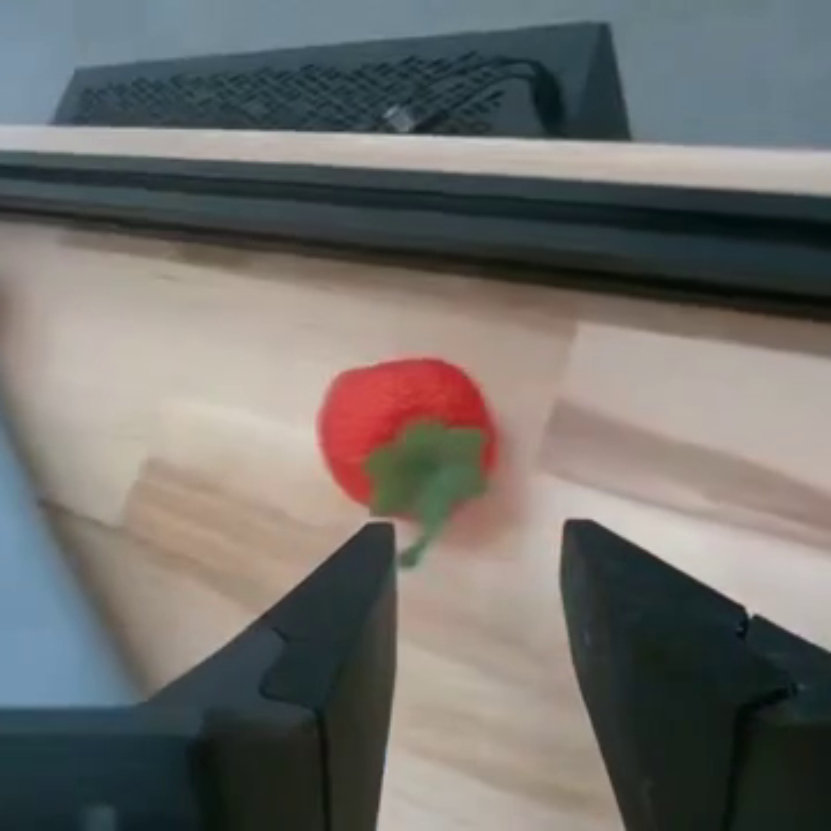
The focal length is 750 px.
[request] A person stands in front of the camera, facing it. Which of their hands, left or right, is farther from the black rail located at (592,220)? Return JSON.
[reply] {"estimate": "right"}
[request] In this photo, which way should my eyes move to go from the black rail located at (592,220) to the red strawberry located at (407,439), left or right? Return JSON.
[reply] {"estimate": "left"}
